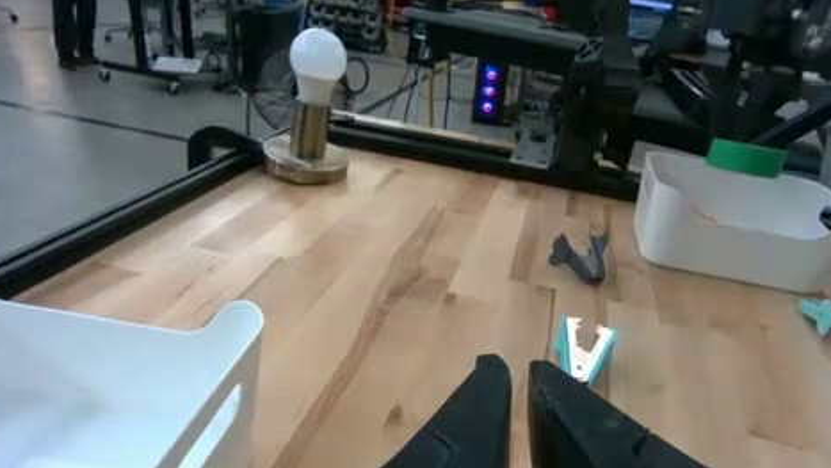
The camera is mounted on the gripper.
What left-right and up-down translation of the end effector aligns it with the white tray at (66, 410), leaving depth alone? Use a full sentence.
For the TCP to aim directly at the white tray at (66, 410), the required in-plane correction is 23.3 cm to the left and 11.9 cm down.
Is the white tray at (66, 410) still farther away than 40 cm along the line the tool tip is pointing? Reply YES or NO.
NO
